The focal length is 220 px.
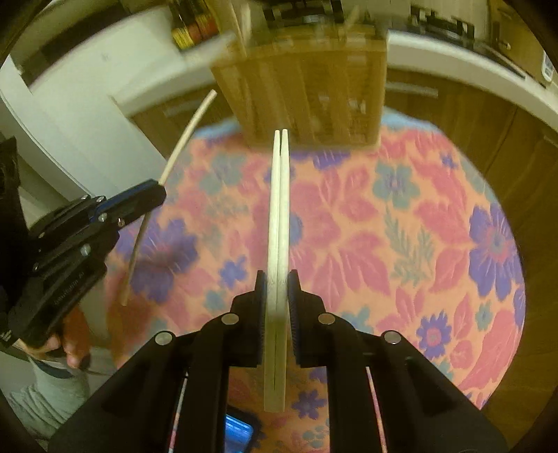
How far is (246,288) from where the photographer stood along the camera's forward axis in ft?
0.648

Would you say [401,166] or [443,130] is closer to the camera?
[401,166]

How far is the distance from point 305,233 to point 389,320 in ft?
0.377

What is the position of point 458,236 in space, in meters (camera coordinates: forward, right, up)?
(0.163, 0.184, -0.010)

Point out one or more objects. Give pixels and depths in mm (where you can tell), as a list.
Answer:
- phone (238, 432)
- basket (314, 91): 179 mm

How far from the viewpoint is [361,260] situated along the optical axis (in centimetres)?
18.3

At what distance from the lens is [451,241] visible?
0.536 ft

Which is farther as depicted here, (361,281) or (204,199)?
(204,199)

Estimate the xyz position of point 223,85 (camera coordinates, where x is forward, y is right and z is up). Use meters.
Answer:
(0.194, -0.061, 0.156)

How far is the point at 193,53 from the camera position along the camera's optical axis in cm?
43.4

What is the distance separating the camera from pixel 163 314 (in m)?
0.206

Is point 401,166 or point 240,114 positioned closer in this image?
point 401,166

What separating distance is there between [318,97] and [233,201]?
15.2cm

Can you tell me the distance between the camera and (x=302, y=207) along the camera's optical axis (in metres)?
0.223

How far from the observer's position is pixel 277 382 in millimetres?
107

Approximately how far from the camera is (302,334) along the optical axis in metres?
0.073

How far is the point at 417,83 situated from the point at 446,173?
0.202 m
